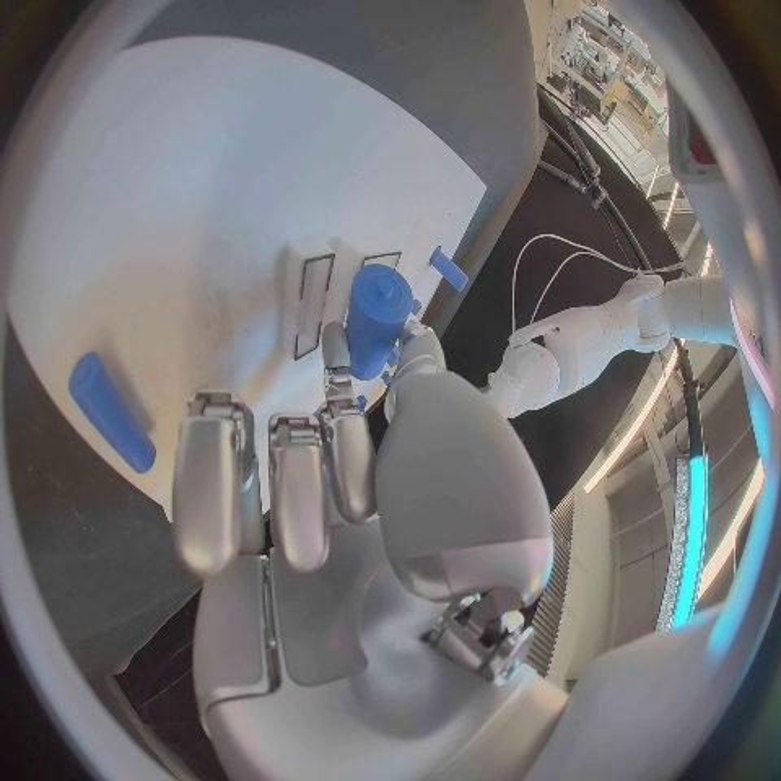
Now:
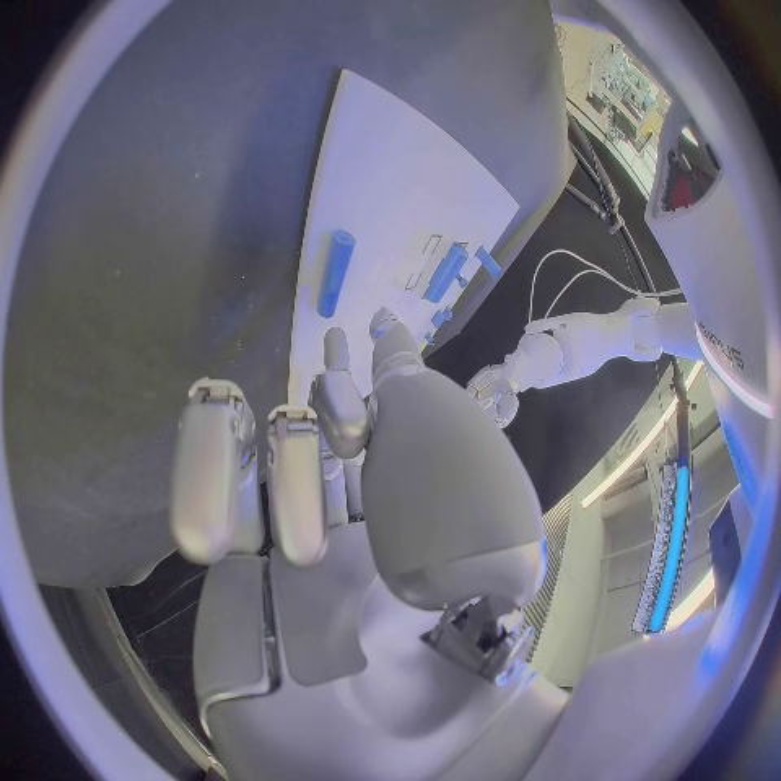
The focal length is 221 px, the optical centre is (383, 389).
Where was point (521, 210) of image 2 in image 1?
[491, 194]
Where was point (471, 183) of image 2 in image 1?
[390, 148]
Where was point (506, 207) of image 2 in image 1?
[474, 191]
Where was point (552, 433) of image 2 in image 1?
[549, 435]
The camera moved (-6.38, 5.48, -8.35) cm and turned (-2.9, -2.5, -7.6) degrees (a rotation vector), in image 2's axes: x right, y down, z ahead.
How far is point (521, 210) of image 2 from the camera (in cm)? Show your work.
Same point in image 1: (491, 194)
Lens distortion: too large to triangulate
Depth by eye ≈ 31.8 cm
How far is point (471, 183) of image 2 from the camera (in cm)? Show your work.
Same point in image 1: (390, 148)
Lens distortion: too large to triangulate
Depth by eye ≈ 16.9 cm
